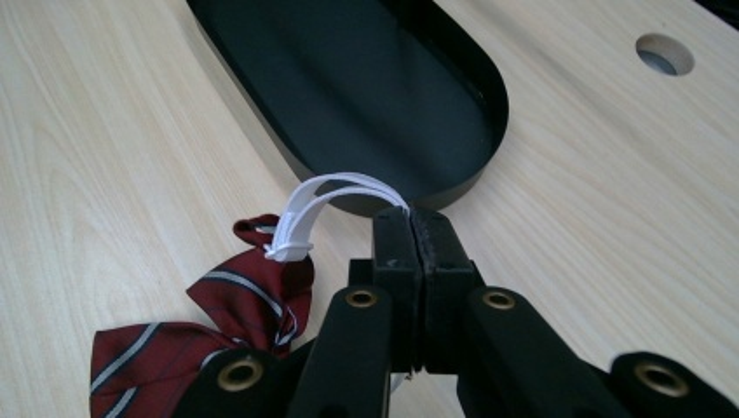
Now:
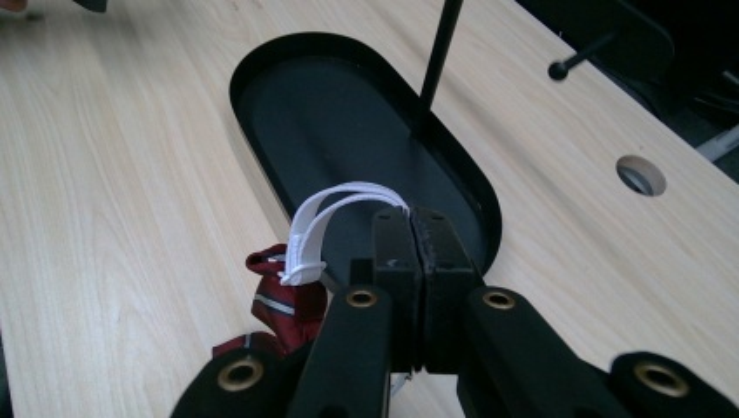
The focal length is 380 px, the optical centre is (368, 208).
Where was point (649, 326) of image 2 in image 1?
[679, 211]
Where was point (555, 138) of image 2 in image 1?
[563, 20]
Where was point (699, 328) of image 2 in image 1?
[737, 210]
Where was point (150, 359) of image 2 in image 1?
[113, 278]
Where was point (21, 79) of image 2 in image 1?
out of view
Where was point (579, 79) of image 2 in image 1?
out of view
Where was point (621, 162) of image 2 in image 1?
[641, 43]
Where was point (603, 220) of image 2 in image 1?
[623, 103]
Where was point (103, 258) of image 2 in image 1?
[50, 175]
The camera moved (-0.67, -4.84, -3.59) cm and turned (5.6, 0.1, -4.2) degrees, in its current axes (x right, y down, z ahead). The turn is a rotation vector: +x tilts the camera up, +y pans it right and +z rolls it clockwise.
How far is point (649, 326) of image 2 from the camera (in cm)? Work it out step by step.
Match in image 1: (679, 211)
Lens distortion: small
Corrected for the turn = (679, 211) rotated by (-5.6, -0.1, 4.2) degrees = (678, 271)
Shift in y = 271 - 326 = -55 px
Pixels from centre = 271 - 208 = 63 px
Depth = (focal length × move down - pixels from centre × move ahead) / shift = (380 × (-4.84) - 63 × (-3.59)) / (-55) = (-1839.2 - (-226.17)) / (-55) = -1613.03 / (-55) = 29.3 cm
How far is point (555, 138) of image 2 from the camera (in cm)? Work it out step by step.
Match in image 1: (563, 20)
Lens distortion: small
Corrected for the turn = (563, 20) rotated by (-5.6, -0.1, 4.2) degrees = (566, 78)
Shift in y = 78 - 138 = -60 px
Pixels from centre = 78 - 208 = -130 px
Depth = (focal length × move down - pixels from centre × move ahead) / shift = (380 × (-4.84) - (-130) × (-3.59)) / (-60) = (-1839.2 - 466.7) / (-60) = -2305.9 / (-60) = 38.4 cm
